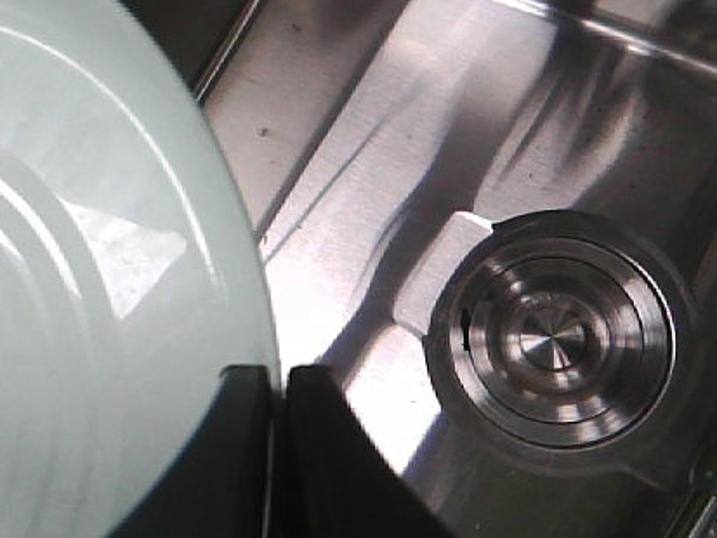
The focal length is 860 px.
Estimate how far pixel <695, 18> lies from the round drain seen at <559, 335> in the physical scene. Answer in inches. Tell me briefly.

6.7 inches

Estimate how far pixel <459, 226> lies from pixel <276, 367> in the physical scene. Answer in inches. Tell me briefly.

14.1 inches

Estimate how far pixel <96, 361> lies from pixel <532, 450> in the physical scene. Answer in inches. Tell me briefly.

12.5 inches

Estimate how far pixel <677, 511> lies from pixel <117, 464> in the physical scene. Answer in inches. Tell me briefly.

13.2 inches

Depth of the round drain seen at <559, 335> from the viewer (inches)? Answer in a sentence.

It's about 17.2 inches away.

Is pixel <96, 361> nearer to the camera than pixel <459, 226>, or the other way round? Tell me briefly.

Going with pixel <96, 361>.

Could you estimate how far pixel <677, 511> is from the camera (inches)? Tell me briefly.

Estimated at 16.2 inches.

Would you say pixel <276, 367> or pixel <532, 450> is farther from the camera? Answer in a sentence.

It would be pixel <532, 450>.

